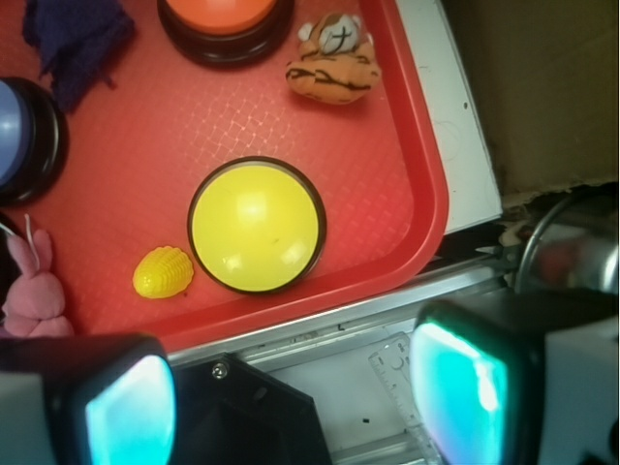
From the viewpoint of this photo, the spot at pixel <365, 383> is 212 mm away.
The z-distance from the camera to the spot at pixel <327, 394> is 212 mm.
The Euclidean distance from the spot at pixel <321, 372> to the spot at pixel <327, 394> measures 19 mm.
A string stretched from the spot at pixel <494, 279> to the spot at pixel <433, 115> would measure 115 mm.
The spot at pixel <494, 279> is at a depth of 199 mm.
